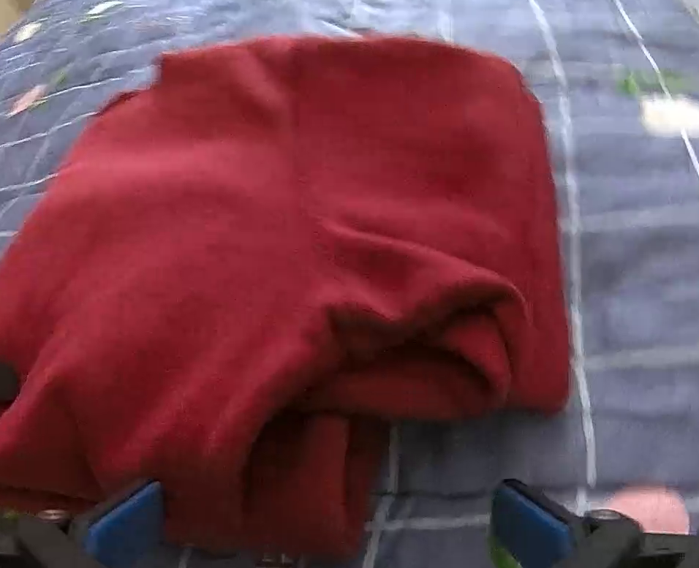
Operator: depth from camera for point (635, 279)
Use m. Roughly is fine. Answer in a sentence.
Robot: Looking through the camera, point (635, 279) is about 0.20 m away.
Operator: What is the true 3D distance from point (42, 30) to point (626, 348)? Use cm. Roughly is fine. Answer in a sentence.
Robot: The direct distance between point (42, 30) and point (626, 348) works out to 88 cm.
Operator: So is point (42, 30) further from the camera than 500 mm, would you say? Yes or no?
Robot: Yes.
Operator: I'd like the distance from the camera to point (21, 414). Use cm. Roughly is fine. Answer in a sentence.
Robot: Seen from the camera, point (21, 414) lies at a depth of 16 cm.
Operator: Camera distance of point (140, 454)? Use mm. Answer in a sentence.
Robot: The z-distance from the camera to point (140, 454) is 153 mm.
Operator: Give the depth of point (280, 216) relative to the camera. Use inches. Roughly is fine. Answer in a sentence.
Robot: Point (280, 216) sits 8 in from the camera.
